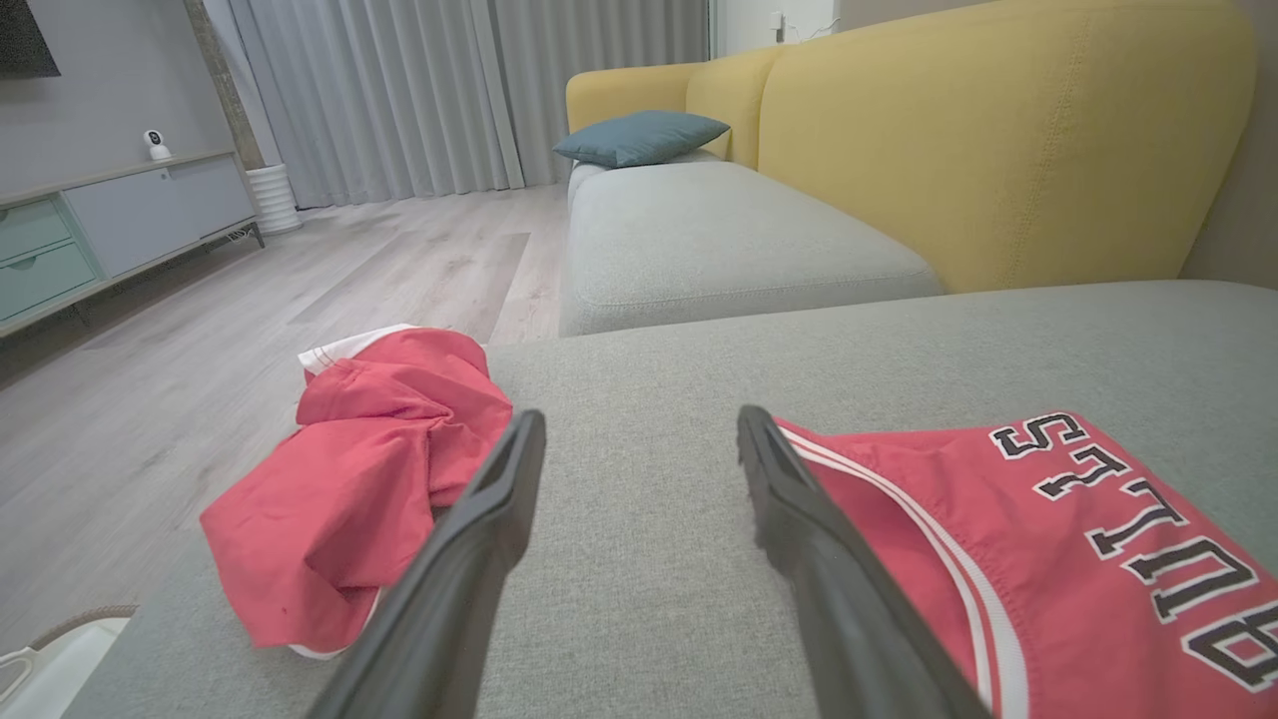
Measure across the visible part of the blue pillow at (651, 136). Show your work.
True size ≈ 65.7 cm
Edges: (554, 148), (729, 128)
Size in the image = sqrt((729 - 554)^2 + (148 - 128)^2) = 176 px
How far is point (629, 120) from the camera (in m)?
1.800
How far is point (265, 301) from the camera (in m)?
1.839
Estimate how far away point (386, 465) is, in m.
0.266
